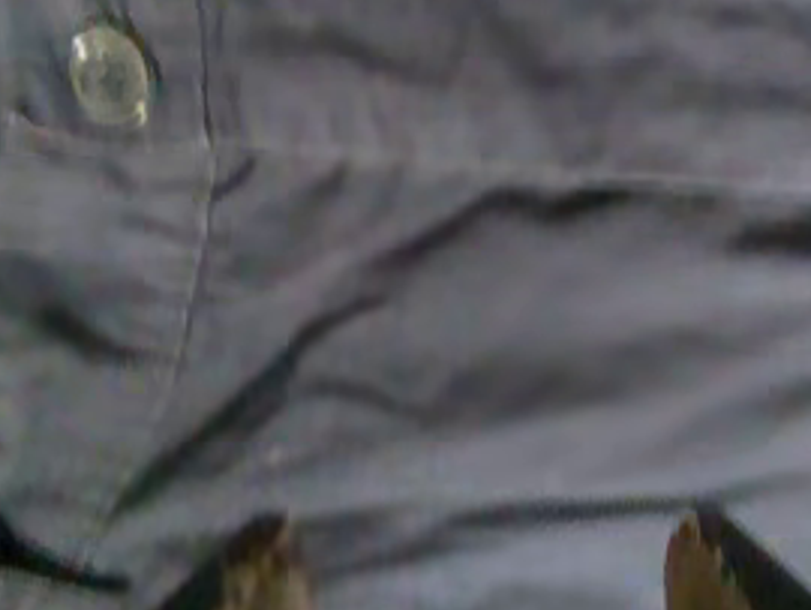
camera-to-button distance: 0.189 m
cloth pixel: <725, 124>
